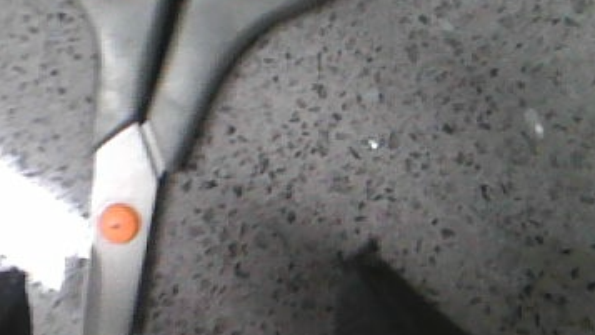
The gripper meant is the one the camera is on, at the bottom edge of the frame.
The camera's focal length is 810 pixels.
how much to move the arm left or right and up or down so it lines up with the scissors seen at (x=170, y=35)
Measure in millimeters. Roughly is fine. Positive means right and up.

-4, +17

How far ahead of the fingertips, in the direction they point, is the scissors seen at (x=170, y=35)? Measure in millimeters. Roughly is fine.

91

